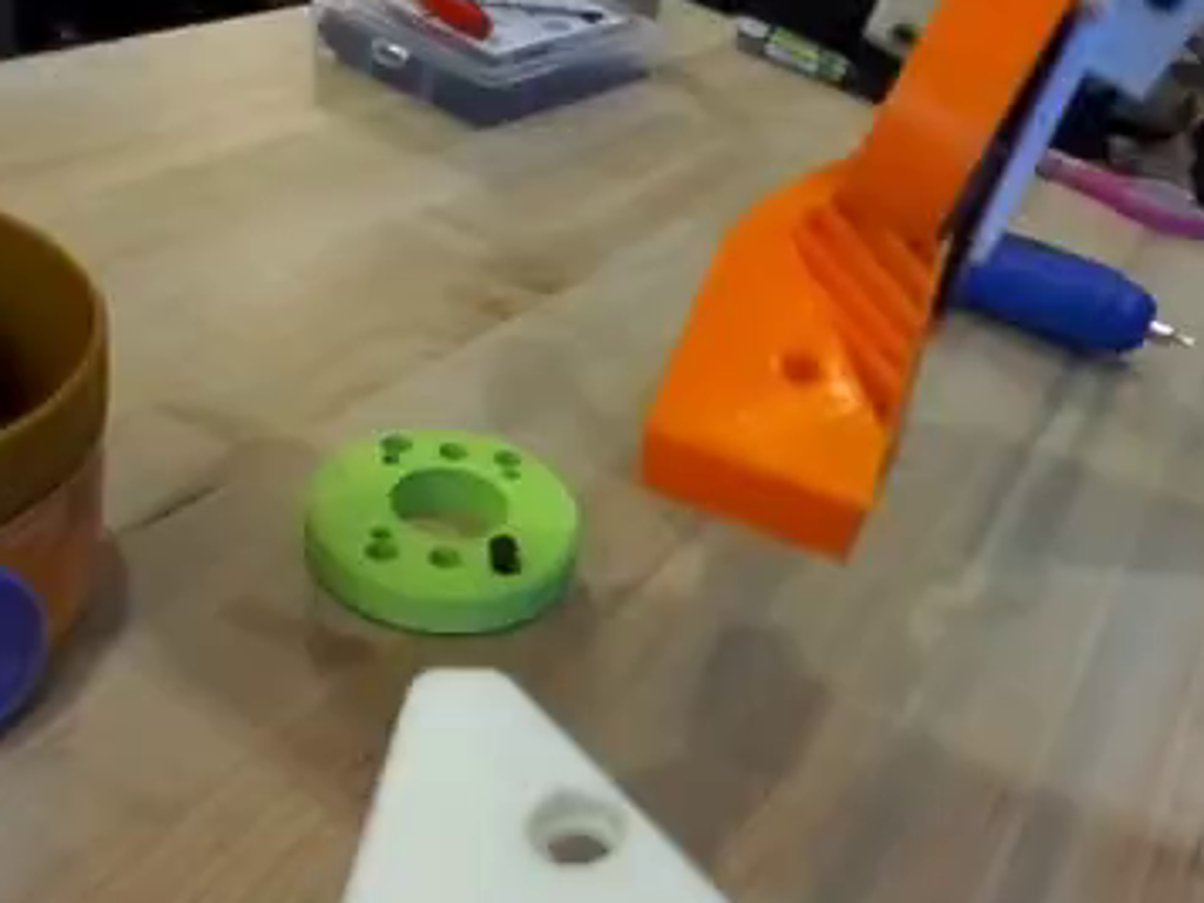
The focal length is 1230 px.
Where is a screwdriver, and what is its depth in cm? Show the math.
Pixel: (1043, 289)
Opposite edges: (1062, 346), (1094, 265)
Apparent size = √((1094 − 1062)² + (346 − 265)²) = 87 px
Actual size ≈ 4.5 cm
Distance from the camera = focal length × actual size ÷ apparent size = 1230 × 4.5 ÷ 87 = 63.6 cm
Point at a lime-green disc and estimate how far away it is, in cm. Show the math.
Pixel: (441, 536)
Opposite edges: (306, 532), (576, 532)
Apparent size = 576 − 306 = 270 px
Actual size ≈ 8.5 cm
Distance from the camera = focal length × actual size ÷ apparent size = 1230 × 8.5 ÷ 270 = 38.7 cm
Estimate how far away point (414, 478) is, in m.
0.414
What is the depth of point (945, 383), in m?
0.601
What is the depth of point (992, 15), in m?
0.213
